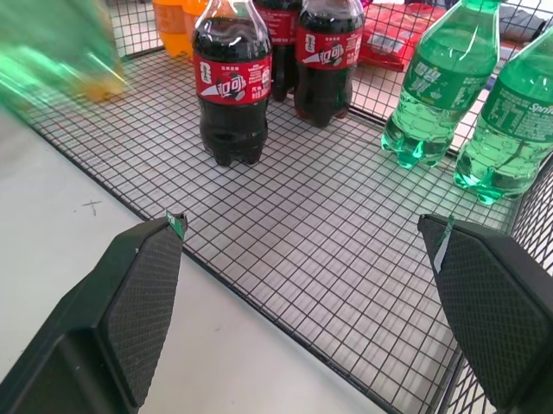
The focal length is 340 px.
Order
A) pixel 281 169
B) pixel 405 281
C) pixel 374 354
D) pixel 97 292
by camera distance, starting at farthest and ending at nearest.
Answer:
pixel 281 169 > pixel 405 281 > pixel 374 354 > pixel 97 292

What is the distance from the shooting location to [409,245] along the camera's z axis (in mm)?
268

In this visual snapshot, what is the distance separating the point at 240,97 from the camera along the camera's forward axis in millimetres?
265

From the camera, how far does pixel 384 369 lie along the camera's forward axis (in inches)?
7.82

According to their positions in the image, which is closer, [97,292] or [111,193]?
[97,292]

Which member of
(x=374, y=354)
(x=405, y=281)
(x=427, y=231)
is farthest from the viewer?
(x=405, y=281)

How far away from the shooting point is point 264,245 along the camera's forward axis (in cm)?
25.8

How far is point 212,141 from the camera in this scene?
0.957 feet

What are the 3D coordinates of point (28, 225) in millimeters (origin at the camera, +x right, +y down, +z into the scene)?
(-186, 15, 257)

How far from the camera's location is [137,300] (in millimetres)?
68

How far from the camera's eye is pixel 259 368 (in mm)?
196

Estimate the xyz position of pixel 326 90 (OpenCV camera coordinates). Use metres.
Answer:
(0.052, -0.112, 0.331)

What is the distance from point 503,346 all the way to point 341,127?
0.338 meters

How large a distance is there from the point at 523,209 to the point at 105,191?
0.359 meters

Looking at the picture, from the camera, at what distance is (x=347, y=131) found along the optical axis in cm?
37.7

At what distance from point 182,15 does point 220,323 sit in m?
0.386

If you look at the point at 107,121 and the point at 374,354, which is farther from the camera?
the point at 107,121

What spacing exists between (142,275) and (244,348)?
5.94 inches

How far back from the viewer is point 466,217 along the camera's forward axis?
295 mm

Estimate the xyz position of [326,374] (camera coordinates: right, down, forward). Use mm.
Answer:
(31, 98, 196)

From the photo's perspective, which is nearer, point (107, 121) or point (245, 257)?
point (245, 257)

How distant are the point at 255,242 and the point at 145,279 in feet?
0.617

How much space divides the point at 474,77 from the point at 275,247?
0.198 metres
